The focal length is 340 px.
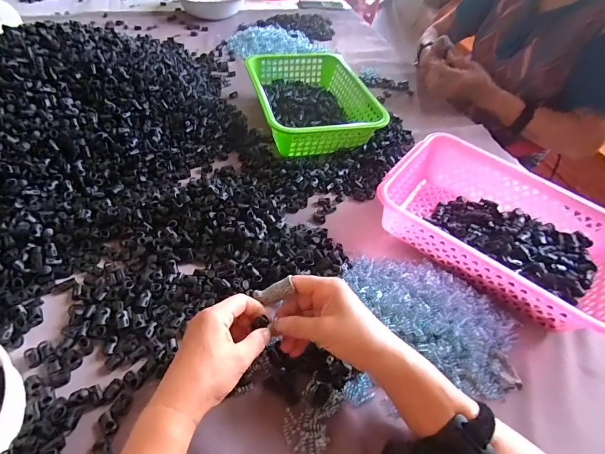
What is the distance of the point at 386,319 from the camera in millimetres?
419

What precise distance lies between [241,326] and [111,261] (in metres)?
0.21

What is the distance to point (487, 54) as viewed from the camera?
975 millimetres

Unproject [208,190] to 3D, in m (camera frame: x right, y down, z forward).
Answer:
(-0.142, -0.054, 0.504)

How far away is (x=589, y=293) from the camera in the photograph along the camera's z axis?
480 mm

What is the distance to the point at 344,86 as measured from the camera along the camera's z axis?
762 millimetres

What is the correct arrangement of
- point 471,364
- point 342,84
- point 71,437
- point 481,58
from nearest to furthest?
1. point 71,437
2. point 471,364
3. point 342,84
4. point 481,58

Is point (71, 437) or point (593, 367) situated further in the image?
point (593, 367)

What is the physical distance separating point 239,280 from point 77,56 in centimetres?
47.8

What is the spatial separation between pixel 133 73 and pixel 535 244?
70.2 cm

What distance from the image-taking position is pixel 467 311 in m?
0.44

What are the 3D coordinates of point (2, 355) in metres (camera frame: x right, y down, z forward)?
(-0.289, 0.124, 0.306)

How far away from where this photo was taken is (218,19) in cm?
112.8

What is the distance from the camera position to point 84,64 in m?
0.55

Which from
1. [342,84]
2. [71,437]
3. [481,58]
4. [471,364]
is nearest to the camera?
[71,437]

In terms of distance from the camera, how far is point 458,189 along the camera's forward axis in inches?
24.24

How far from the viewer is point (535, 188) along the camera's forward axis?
56.2 centimetres

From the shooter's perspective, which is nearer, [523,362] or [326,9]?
[523,362]

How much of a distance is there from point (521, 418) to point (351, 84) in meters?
0.63

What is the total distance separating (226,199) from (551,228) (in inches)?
19.30

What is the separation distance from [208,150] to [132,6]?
887 millimetres

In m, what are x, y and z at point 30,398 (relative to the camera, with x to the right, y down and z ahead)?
(-0.270, 0.170, 0.317)

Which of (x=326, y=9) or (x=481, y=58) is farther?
(x=326, y=9)
